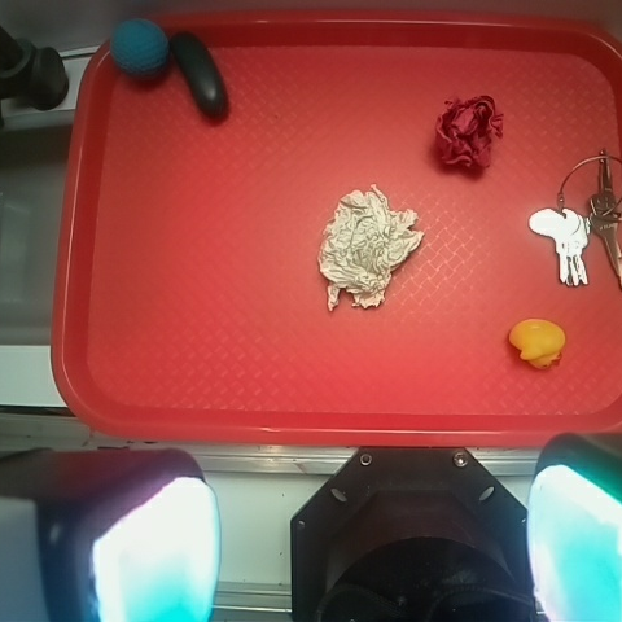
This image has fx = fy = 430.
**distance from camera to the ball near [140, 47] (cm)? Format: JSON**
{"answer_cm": 28.6}

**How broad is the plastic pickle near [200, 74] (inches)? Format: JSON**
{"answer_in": 0.9}

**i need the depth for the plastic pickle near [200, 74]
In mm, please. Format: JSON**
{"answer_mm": 293}

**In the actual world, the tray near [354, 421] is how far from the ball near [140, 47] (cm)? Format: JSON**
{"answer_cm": 30.1}

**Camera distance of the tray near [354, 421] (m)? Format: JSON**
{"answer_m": 0.283}

